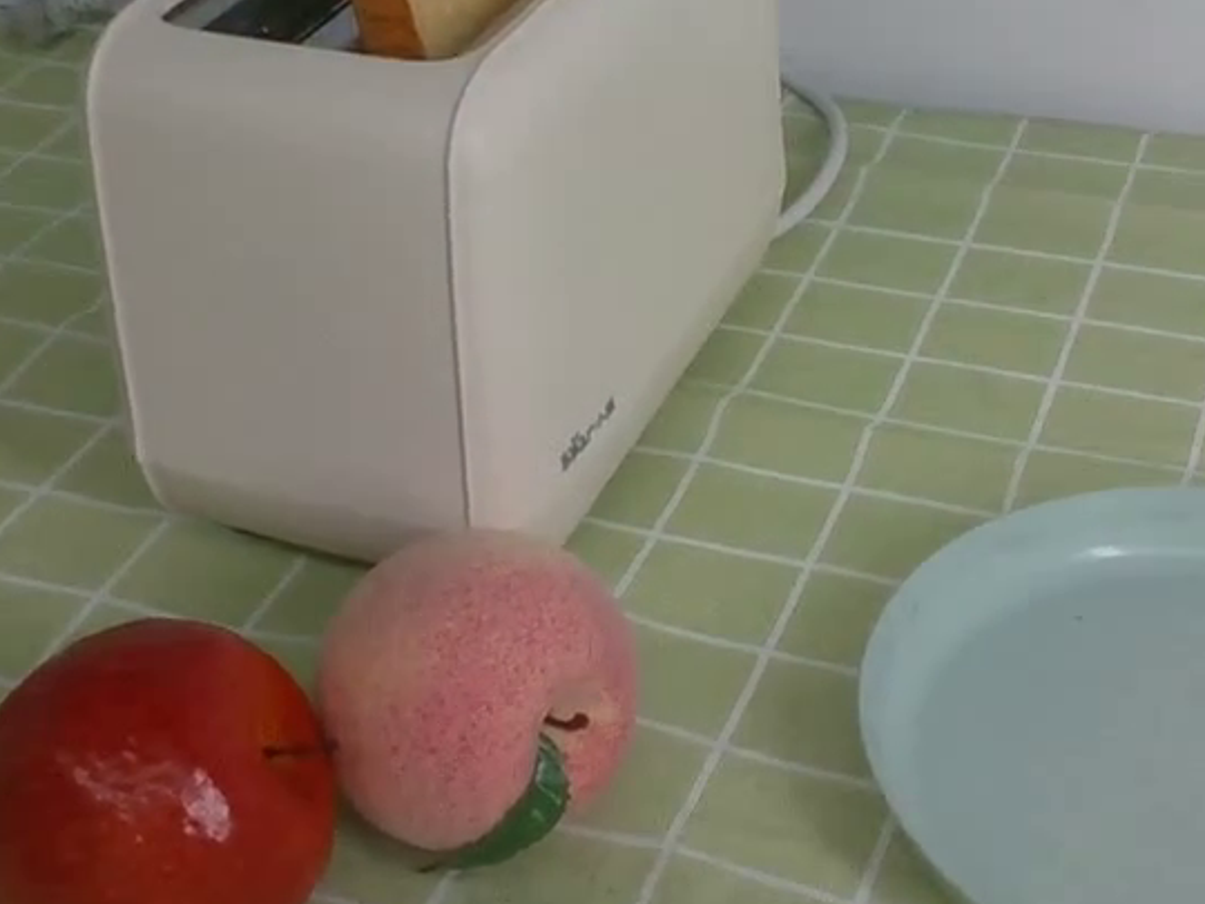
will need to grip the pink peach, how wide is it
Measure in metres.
0.075
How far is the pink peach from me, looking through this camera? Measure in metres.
0.466
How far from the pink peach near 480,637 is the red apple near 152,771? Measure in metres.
0.078
